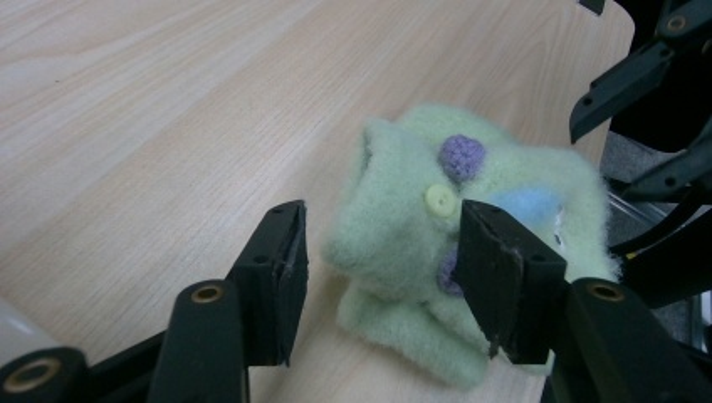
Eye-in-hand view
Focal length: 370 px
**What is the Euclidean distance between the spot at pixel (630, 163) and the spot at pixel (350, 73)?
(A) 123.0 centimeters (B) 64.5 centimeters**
(A) 123.0 centimeters

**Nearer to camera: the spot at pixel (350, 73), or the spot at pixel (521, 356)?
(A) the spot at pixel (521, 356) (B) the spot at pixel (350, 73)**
(A) the spot at pixel (521, 356)

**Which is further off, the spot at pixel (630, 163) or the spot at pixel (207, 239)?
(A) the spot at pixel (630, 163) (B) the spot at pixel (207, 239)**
(A) the spot at pixel (630, 163)

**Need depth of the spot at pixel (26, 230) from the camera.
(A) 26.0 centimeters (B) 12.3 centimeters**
(B) 12.3 centimeters

